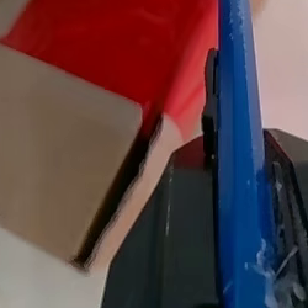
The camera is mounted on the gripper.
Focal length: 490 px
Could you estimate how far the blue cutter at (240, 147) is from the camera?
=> 2.7 inches.
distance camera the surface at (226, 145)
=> 2.7 inches.
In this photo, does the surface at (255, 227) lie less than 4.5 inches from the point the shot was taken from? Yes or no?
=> Yes.
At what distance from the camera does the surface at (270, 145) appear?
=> 3.1 inches.
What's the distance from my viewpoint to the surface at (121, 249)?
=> 2.7 inches.
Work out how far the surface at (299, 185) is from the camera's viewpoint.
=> 2.7 inches.
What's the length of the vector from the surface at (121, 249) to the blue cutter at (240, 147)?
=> 0.8 inches.
